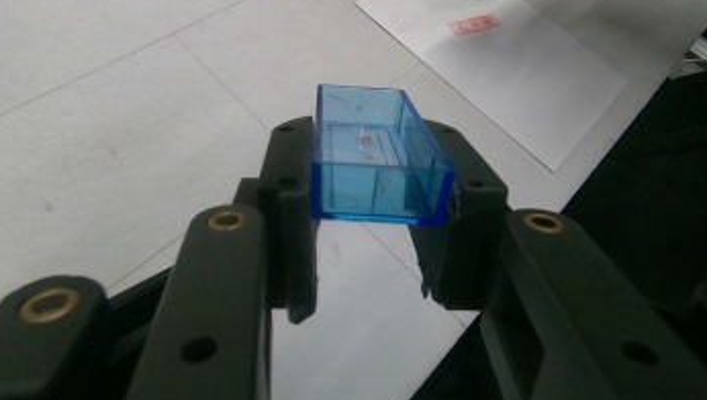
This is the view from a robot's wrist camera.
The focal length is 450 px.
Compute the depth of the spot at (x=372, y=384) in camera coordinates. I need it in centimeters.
17.0

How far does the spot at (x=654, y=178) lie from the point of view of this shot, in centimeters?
25.7

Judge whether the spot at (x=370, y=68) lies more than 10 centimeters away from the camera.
yes

